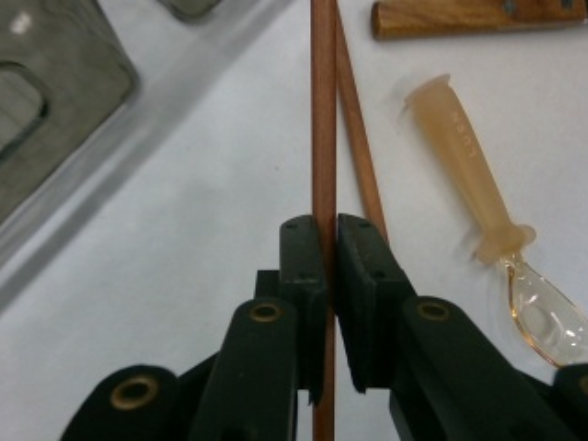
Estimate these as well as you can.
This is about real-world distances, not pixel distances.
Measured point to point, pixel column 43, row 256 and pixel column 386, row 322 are 15 cm apart.
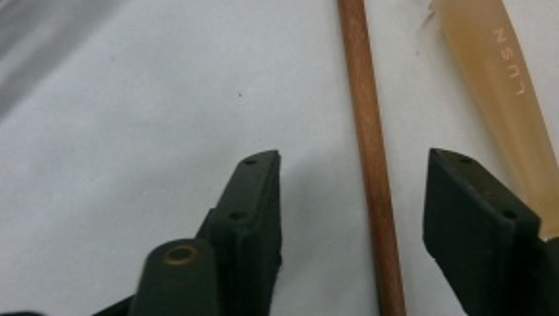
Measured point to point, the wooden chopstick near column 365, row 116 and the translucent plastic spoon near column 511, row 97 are 4 cm apart.
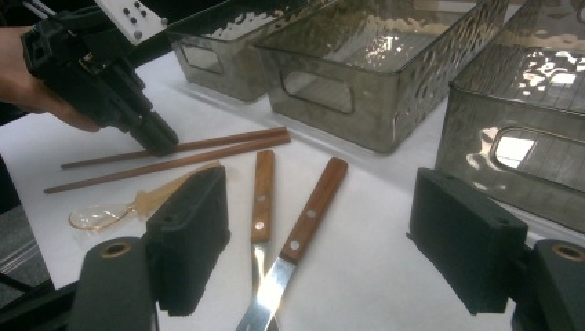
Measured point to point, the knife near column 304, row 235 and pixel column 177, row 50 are 33 cm apart.
